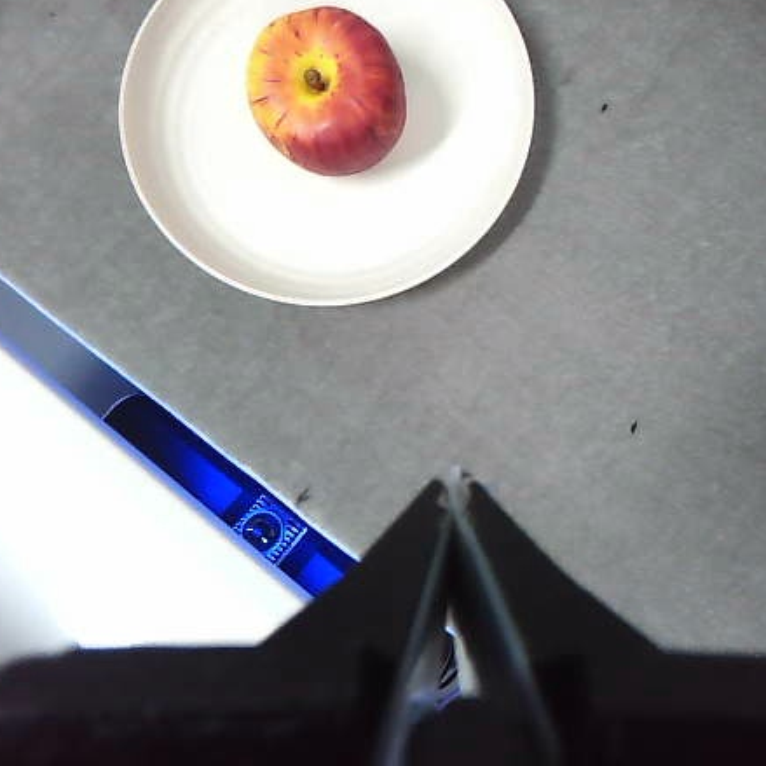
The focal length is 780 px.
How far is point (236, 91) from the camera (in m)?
0.401
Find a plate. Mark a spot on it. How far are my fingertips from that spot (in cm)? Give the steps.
Where the fingertips would meet: pixel (461, 496), depth ≈ 13.4 cm
Plate: pixel (449, 189), depth ≈ 39.0 cm
Ahead = object depth - fingertip depth = 39.0 - 13.4 = 25.6 cm
Right of the fingertips ≈ -0.6 cm
Down from the fingertips ≈ -10.3 cm
Straight-line distance = √(ahead² + right² + down²) = √(25.6² + (-0.6)² + (-10.3)²) = 27.6 cm
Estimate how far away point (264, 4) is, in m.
0.406
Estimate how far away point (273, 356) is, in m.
0.384
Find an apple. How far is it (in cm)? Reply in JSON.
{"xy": [325, 91], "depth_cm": 34.2}
